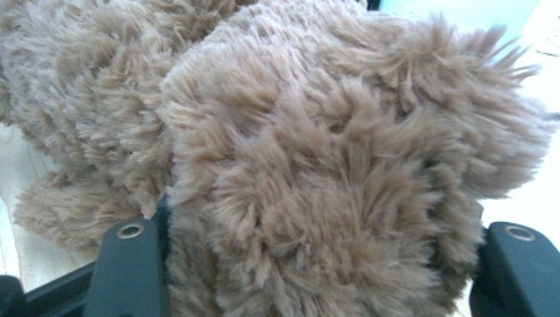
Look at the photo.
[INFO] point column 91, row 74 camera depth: 11.1 cm.
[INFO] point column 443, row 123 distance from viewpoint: 6.5 cm.
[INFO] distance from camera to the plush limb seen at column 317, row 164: 6.6 cm.
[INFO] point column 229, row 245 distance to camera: 6.3 cm.
